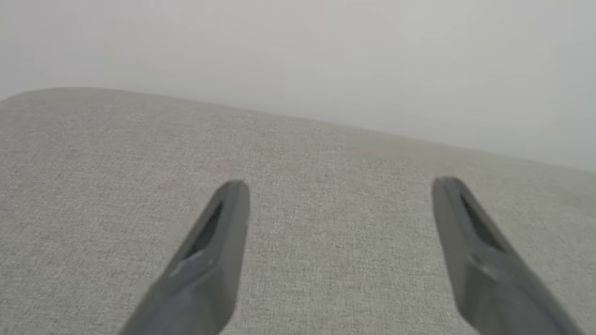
**Question:** Find the distance between the spot at pixel x=138, y=240 and the camera.
**Answer:** The estimated depth of the spot at pixel x=138, y=240 from the camera is 30.8 centimetres.

**Question:** Depth estimate for the spot at pixel x=321, y=312, please.
**Answer:** In camera coordinates, the spot at pixel x=321, y=312 has a depth of 27.5 centimetres.

**Question:** What is the depth value of the spot at pixel x=153, y=261?
**Answer:** The range from the camera to the spot at pixel x=153, y=261 is 29.5 centimetres.

